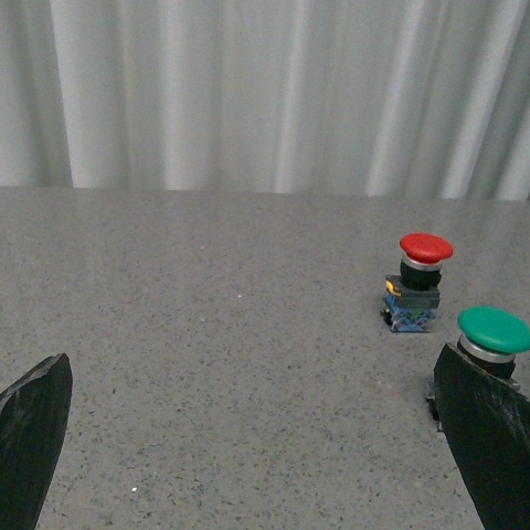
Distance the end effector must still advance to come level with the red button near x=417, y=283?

Roughly 21.6 centimeters.

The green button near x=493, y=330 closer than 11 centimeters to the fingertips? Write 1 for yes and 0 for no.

0

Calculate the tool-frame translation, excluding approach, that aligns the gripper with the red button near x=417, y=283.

15.8 centimeters to the right, 11.1 centimeters down.

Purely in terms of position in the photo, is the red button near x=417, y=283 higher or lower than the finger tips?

Higher.

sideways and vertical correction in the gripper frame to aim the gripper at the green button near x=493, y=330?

15.3 centimeters to the right, 8.2 centimeters down.

